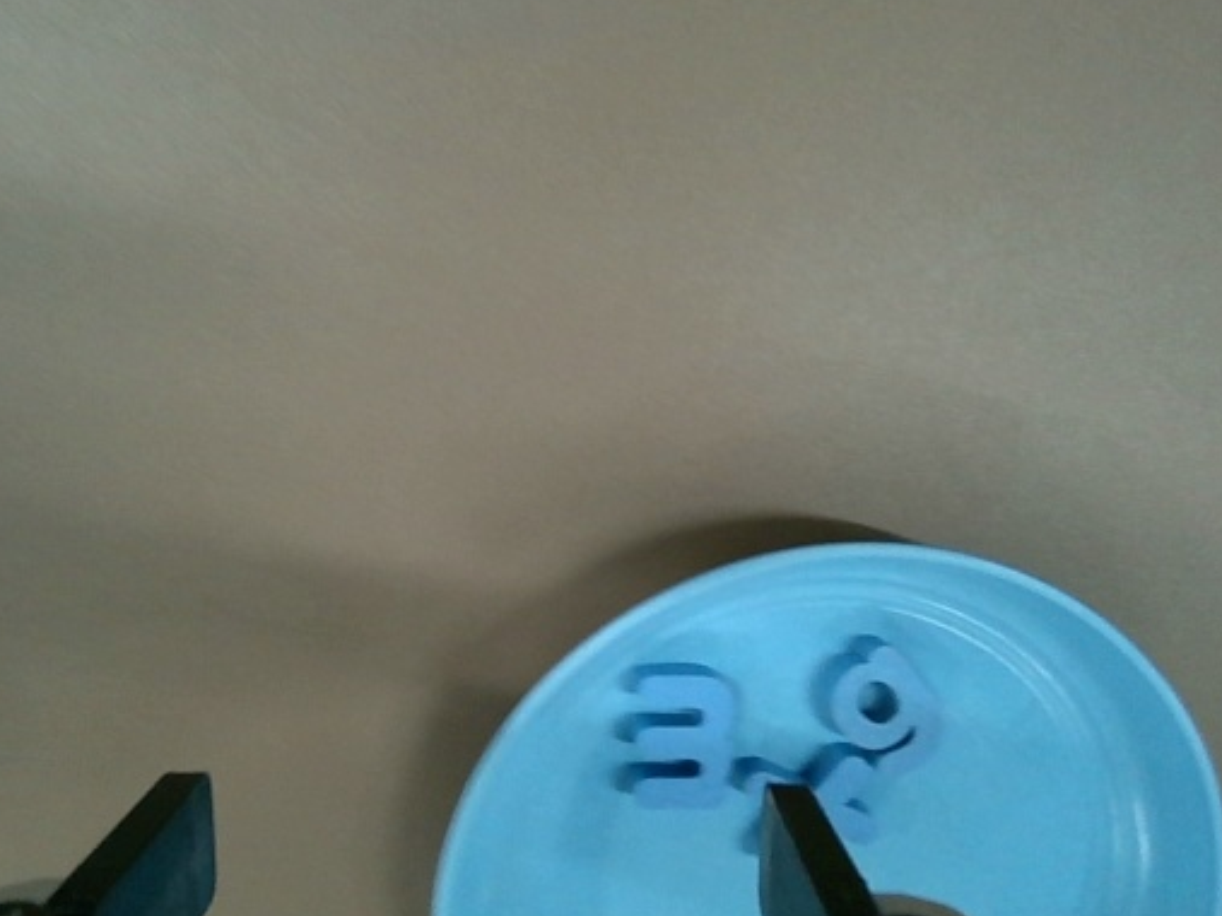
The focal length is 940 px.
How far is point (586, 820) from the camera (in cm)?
24.3
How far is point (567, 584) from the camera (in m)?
0.236
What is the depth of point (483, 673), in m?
0.240
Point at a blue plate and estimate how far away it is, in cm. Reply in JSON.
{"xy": [1013, 774], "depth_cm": 24.4}
